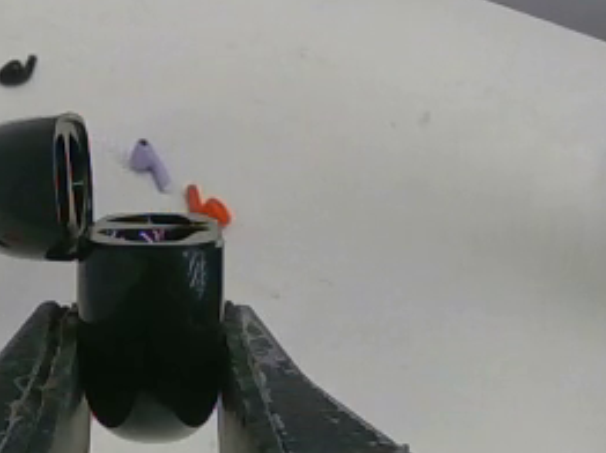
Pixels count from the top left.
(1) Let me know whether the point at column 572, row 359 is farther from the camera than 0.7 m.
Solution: Nope.
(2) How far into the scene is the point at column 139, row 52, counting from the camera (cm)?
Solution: 56.6 cm.
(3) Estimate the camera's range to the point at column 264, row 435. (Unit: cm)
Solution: 9.1 cm.
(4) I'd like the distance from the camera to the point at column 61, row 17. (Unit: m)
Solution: 0.577 m.
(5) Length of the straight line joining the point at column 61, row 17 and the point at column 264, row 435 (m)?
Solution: 0.533 m.
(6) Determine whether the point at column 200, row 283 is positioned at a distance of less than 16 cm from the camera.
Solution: Yep.
